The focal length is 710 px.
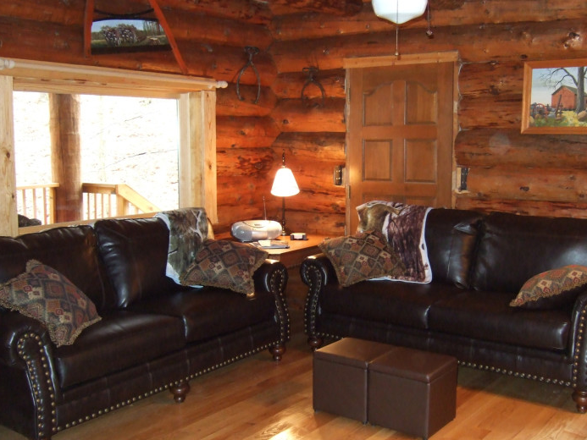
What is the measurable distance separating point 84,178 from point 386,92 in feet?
8.03

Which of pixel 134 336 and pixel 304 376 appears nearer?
pixel 134 336

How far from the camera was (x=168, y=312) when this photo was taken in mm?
4005

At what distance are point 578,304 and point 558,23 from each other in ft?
6.91

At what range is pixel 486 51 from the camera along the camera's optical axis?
5.16 meters

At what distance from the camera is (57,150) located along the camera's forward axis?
4.85 m

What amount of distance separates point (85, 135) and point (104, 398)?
85.7 inches

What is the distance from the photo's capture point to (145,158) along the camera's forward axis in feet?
18.0

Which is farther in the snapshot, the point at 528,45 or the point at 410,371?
the point at 528,45

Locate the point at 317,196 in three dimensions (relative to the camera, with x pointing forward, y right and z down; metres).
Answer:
(6.27, 0.21, -0.21)

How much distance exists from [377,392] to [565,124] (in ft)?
8.14

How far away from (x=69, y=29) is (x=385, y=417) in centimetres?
307

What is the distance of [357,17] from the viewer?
5779 mm

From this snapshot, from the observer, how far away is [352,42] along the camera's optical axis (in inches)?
230

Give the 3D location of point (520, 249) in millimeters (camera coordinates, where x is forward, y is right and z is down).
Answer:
(4463, 1431, 184)

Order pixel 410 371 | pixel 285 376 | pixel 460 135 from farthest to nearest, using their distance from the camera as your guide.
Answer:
pixel 460 135 > pixel 285 376 > pixel 410 371

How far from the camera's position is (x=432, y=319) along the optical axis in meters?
4.26

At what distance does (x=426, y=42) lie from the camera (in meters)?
5.46

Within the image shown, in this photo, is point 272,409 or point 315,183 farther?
point 315,183

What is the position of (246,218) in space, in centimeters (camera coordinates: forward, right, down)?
(628, -42, -1)

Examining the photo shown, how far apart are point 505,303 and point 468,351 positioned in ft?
1.16

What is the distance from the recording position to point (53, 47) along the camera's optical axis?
14.6 ft

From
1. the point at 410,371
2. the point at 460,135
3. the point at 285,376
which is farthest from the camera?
the point at 460,135
